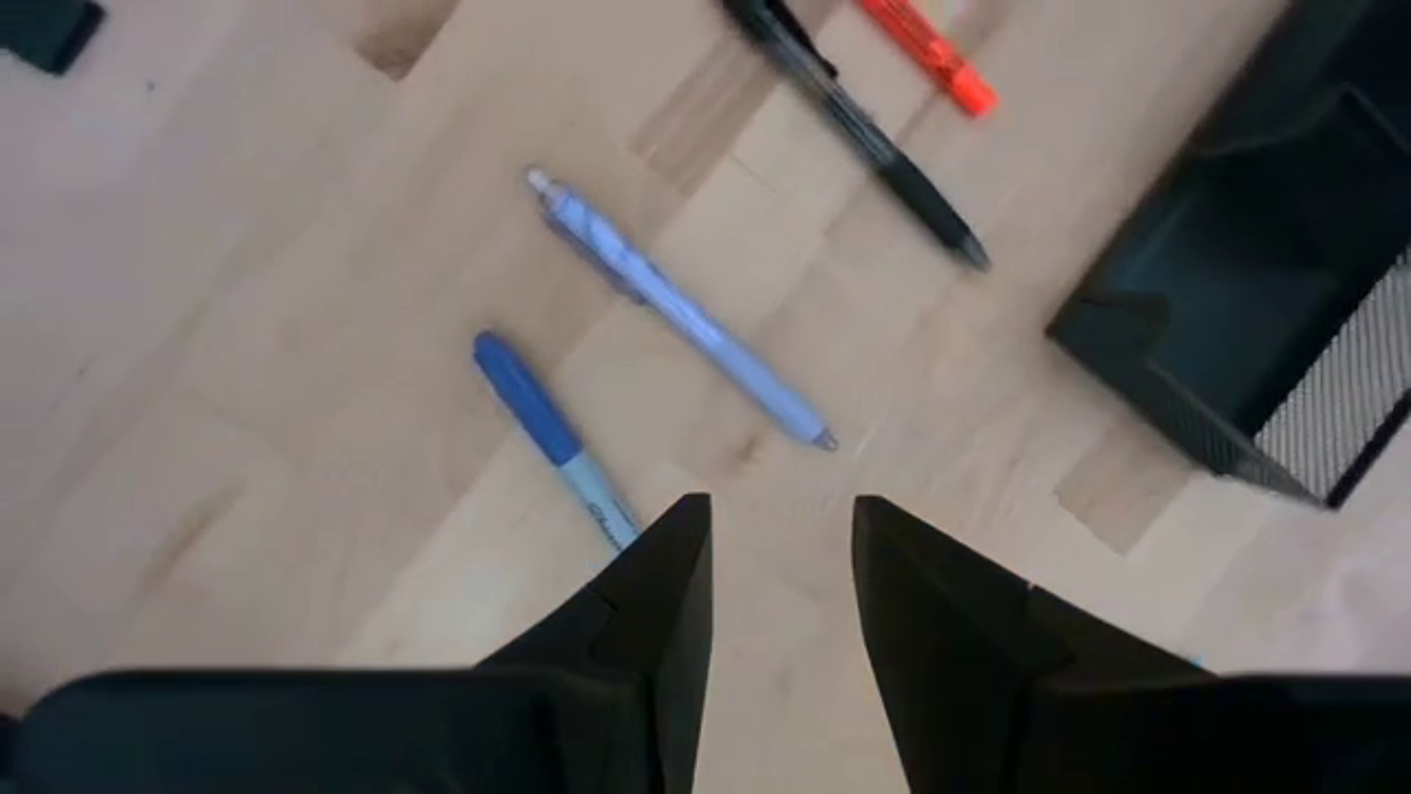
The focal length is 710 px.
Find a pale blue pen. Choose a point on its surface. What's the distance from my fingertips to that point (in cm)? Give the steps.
Where the fingertips would meet: at (776, 519), depth ~ 10.9 cm
Pale blue pen: at (569, 212), depth ~ 23.3 cm
Ahead = object depth - fingertip depth = 23.3 - 10.9 = 12.4 cm
Right of the fingertips ~ -5.6 cm
Down from the fingertips ~ -8.0 cm
Total distance = sqrt(ahead**2 + right**2 + down**2) = sqrt(12.4**2 + (-5.6)**2 + (-8.0)**2) = 15.8 cm
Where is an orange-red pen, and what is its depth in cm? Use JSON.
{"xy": [957, 67], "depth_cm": 24.5}
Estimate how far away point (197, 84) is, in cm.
21.6
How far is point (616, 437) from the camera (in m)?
0.257
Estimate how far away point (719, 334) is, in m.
0.248
